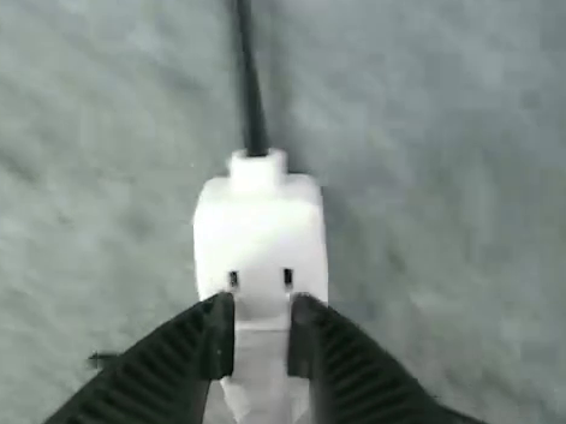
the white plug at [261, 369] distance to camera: 0.135 m
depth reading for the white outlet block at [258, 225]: 0.120 m
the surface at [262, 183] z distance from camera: 0.121 m
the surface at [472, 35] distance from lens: 0.113 m
